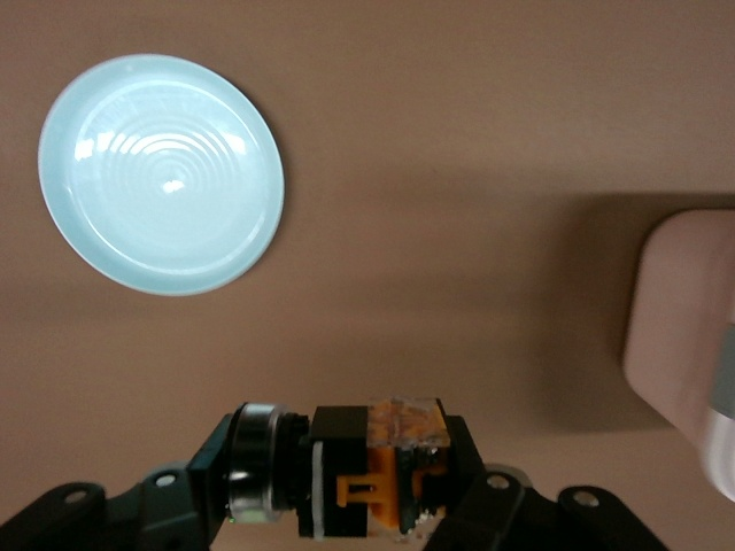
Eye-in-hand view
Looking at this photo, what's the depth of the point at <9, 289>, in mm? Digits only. 375
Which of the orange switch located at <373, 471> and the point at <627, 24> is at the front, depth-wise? orange switch located at <373, 471>
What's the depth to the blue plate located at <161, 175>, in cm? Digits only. 36.1
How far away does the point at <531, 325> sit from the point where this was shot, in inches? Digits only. 17.4
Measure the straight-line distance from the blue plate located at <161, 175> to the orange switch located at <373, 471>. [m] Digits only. 0.324
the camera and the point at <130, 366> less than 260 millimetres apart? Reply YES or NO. NO
